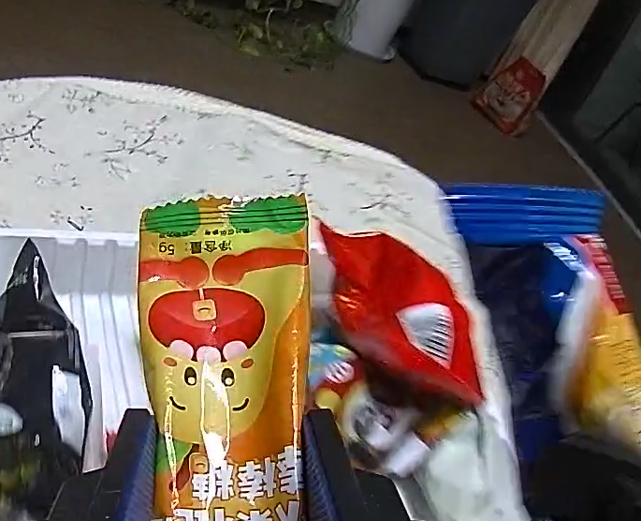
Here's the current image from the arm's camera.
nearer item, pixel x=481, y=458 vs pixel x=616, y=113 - pixel x=481, y=458
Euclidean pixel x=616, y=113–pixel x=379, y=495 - 10.4 ft
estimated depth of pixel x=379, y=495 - 0.3 ft
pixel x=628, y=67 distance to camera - 8.6 ft
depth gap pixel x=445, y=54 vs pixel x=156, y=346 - 7.1 ft
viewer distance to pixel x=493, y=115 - 7.7 ft
